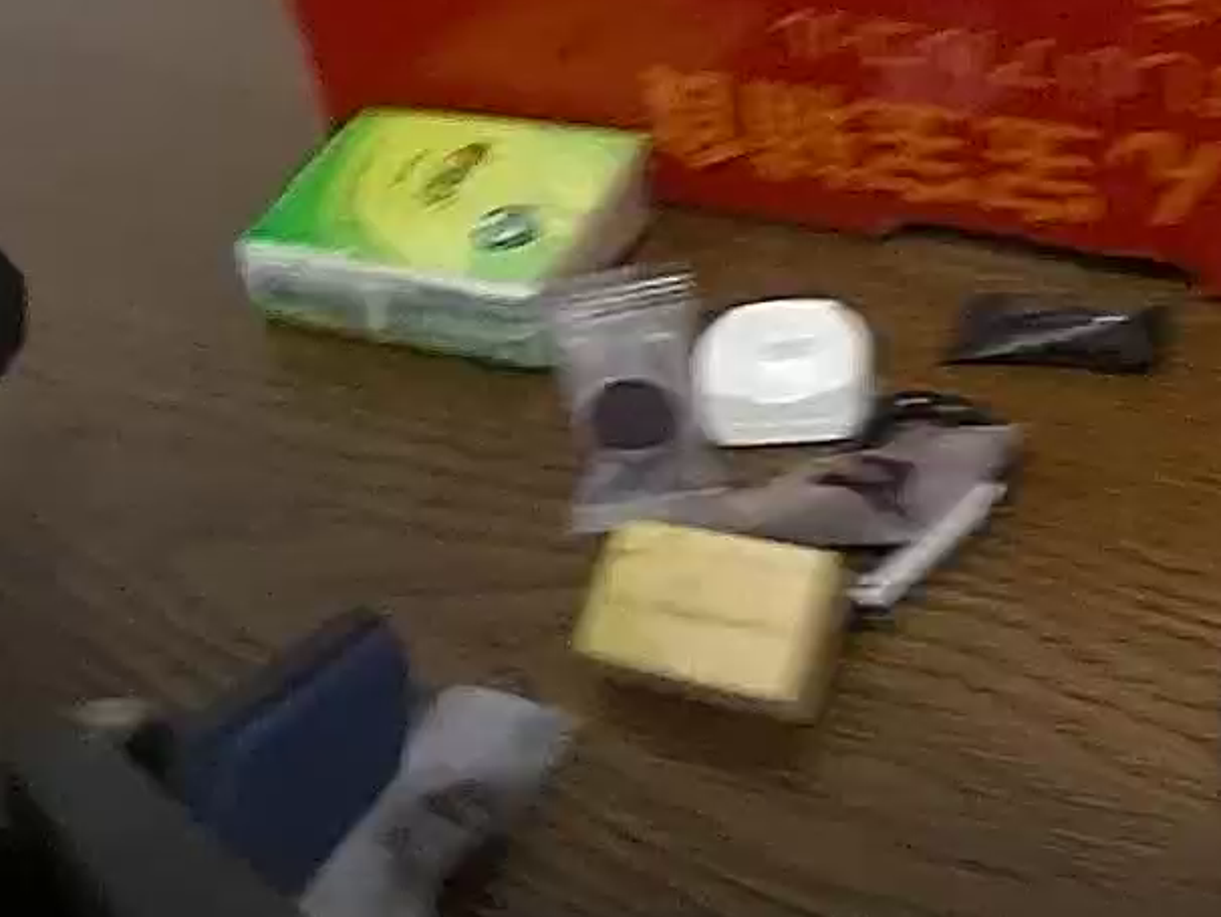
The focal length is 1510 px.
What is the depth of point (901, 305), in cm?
26.9
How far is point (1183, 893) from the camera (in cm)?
17.2
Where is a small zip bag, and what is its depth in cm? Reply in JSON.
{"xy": [627, 402], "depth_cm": 24.0}
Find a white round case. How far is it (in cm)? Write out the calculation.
Pixel: (784, 371)
Edge pixels: (692, 373), (877, 373)
Apparent size = 877 − 692 = 185 px
Actual size ≈ 3.0 cm
Distance from the camera = focal length × actual size / apparent size = 1510 × 3.0 / 185 = 24.5 cm
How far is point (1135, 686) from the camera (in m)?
0.20
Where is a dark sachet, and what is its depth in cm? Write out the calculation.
Pixel: (1062, 331)
Edge pixels: (953, 329), (1170, 340)
Apparent size = √((1170 − 953)² + (340 − 329)²) = 217 px
Actual size ≈ 3.7 cm
Distance from the camera = focal length × actual size / apparent size = 1510 × 3.7 / 217 = 25.7 cm
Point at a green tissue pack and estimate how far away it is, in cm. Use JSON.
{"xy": [446, 220], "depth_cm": 26.4}
